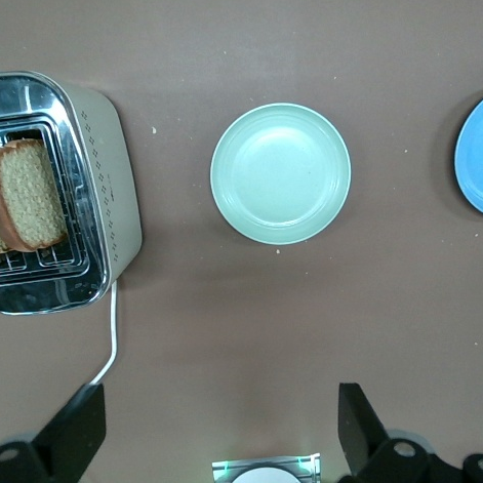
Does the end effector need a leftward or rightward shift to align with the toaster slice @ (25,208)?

left

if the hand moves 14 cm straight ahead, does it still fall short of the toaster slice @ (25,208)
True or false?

True.

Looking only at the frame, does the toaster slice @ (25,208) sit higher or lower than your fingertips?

Higher.

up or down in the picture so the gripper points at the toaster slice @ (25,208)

up

